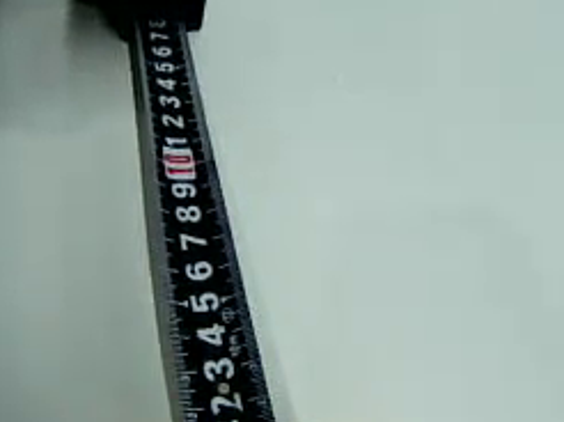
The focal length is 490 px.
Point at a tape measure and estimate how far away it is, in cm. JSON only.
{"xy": [209, 345], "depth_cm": 12.6}
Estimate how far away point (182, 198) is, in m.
0.151
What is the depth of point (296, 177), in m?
0.169
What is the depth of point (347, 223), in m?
0.159
